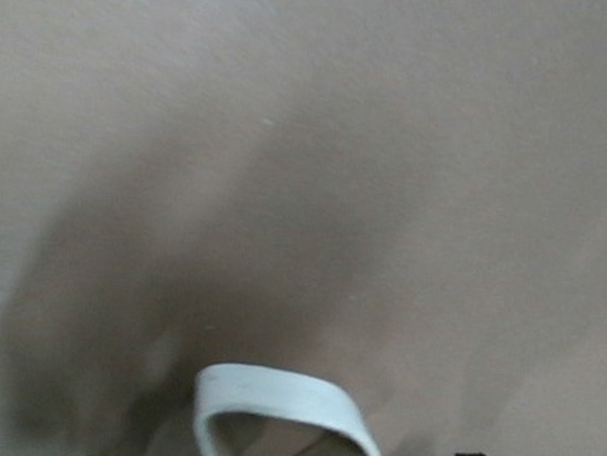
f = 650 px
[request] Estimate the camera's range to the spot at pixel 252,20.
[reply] Its depth is about 0.136 meters.
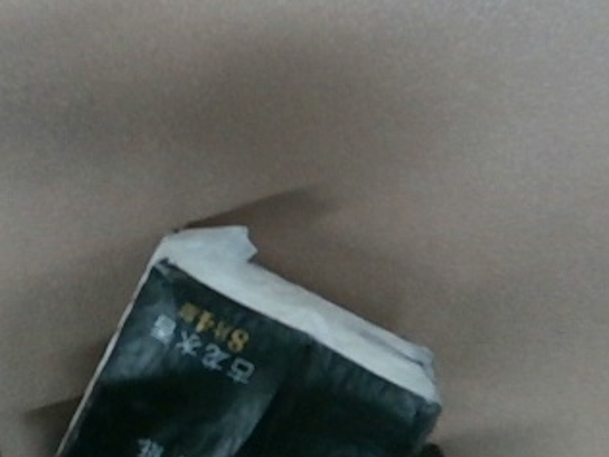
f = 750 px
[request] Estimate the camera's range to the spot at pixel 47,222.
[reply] Its depth is about 0.141 meters.
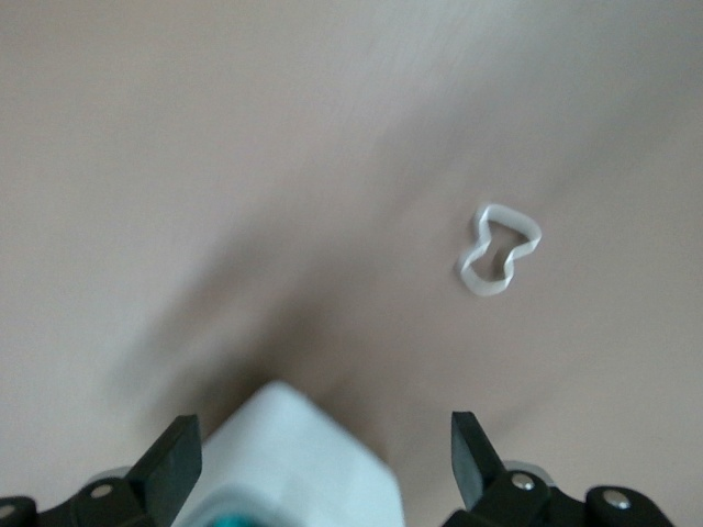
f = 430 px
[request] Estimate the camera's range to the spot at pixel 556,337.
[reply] Its depth is about 0.314 meters.
